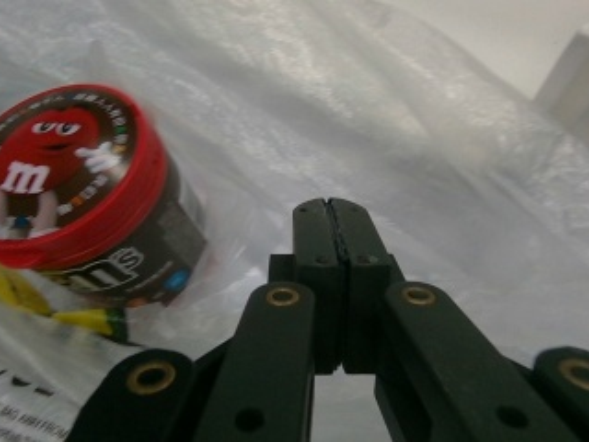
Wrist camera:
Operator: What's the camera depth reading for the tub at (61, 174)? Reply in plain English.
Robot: The estimated depth of the tub at (61, 174) from the camera is 120 millimeters.
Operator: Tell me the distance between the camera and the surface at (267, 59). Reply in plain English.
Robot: From the lens, the surface at (267, 59) is about 238 millimeters away.
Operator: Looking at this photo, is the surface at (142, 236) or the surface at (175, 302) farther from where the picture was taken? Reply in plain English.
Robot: From the camera's viewpoint, the farther of the surface at (142, 236) and the surface at (175, 302) is the surface at (175, 302).
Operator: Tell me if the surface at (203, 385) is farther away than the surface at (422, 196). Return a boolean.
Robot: False
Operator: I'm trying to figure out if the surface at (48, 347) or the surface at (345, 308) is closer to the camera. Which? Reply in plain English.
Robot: For the surface at (48, 347) versus the surface at (345, 308), closer to the camera is the surface at (345, 308).
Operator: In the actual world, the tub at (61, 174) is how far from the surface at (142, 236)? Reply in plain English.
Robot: The segment joining the tub at (61, 174) and the surface at (142, 236) has a length of 31 millimeters.
